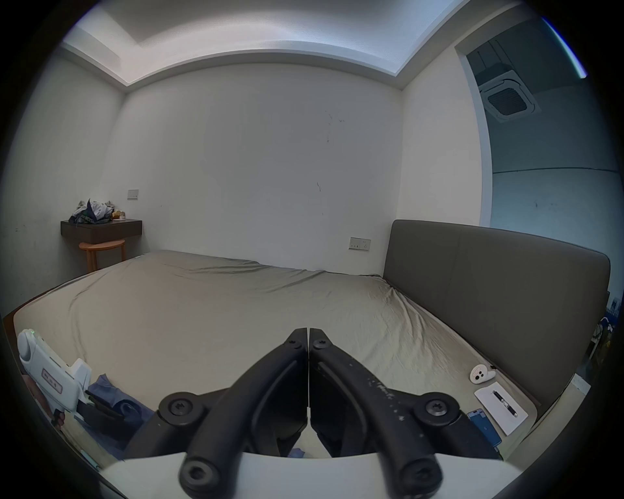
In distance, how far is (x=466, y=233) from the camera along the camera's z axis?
0.66 meters

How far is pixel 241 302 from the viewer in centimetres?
77.5

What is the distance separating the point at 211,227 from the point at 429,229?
155.3 cm

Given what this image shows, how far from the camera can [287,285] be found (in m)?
1.07

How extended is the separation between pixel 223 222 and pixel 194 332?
3.360 feet

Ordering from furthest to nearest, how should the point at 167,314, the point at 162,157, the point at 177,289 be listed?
the point at 162,157 > the point at 177,289 > the point at 167,314

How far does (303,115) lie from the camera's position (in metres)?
1.24

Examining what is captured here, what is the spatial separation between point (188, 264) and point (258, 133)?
44.19 inches

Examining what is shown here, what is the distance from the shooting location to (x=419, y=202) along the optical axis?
45.50 inches

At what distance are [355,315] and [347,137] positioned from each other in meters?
1.32

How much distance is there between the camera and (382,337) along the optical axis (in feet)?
2.10

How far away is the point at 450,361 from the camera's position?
468 mm

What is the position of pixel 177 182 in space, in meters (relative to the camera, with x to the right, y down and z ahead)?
(-1.151, -0.580, 1.229)

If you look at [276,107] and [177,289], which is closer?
[177,289]

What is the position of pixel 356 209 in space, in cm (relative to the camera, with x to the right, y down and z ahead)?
(34.8, -32.3, 142.4)

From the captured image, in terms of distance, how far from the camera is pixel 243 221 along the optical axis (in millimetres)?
1355

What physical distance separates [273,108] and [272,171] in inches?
22.34

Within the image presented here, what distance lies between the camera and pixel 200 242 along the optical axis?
1346 millimetres

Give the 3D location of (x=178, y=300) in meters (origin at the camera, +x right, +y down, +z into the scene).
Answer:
(-0.593, 0.221, 0.660)

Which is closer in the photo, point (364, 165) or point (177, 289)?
point (177, 289)

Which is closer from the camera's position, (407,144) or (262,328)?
(262,328)

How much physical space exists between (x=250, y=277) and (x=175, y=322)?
1.987ft

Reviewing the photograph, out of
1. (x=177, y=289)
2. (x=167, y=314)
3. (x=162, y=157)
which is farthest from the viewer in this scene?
(x=162, y=157)
